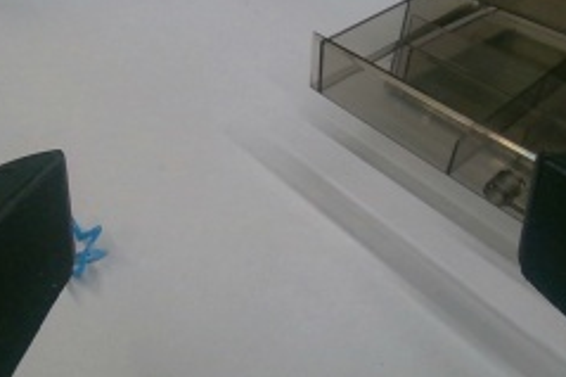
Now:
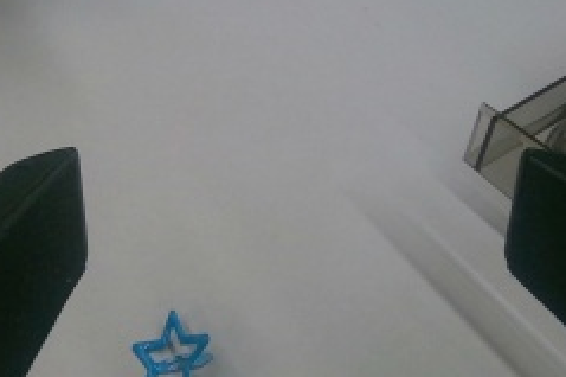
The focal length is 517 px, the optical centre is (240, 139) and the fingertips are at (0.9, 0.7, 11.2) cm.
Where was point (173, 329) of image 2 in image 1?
[73, 235]
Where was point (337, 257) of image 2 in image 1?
[215, 175]
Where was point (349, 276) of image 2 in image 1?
[225, 188]
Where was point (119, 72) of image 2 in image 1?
[29, 60]
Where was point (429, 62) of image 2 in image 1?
[299, 38]
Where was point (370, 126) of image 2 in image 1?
[246, 84]
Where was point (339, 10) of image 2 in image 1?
[225, 4]
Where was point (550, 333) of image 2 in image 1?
[384, 211]
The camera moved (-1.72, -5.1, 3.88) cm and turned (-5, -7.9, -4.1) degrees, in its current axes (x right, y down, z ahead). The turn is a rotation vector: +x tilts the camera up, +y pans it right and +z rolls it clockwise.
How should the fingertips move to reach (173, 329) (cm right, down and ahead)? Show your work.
Match in image 1: (73, 235)
Lens distortion: small
Without the rotation = (73, 235) rotated by (5, 7.9, 4.1) degrees = (146, 177)
Shift in y = 177 - 329 = -152 px
Pixels from centre = 177 - 139 = 38 px
Depth = (focal length * move down - pixels from centre * move ahead) / shift = (517 * (-5.1) - 38 * 3.88) / (-152) = (-2636.7 - 147.44) / (-152) = -2784.14 / (-152) = 18.3 cm
Right of the camera = (x - centre x) * depth / focal length = (173 - 240) * 18.3 / 517 = -2.4 cm
Down from the camera = (y - centre y) * depth / focal length = (329 - 139) * 18.3 / 517 = 6.7 cm
Offset = (right, down, depth) - fingertips = (-2.4, 6.7, 18.3) - (0.9, 0.7, 11.2) = (-3.3, 6.0, 7.1) cm
Would closing now pinch that exact spot? no
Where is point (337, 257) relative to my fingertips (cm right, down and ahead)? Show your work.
Match in image 1: (215, 175)
Lens distortion: small
Without the rotation = (215, 175) rotated by (5, 7.9, 4.1) degrees = (285, 131)
Shift in y = 131 - 257 = -126 px
Pixels from centre = 131 - 139 = -8 px
Depth = (focal length * move down - pixels from centre * move ahead) / shift = (517 * (-5.1) - (-8) * 3.88) / (-126) = (-2636.7 - (-31.04)) / (-126) = -2605.66 / (-126) = 20.7 cm
Right of the camera = (x - centre x) * depth / focal length = (337 - 240) * 20.7 / 517 = 3.9 cm
Down from the camera = (y - centre y) * depth / focal length = (257 - 139) * 20.7 / 517 = 4.7 cm
Offset = (right, down, depth) - fingertips = (3.9, 4.7, 20.7) - (0.9, 0.7, 11.2) = (3.0, 4.0, 9.5) cm
Would closing now pinch that exact spot? no
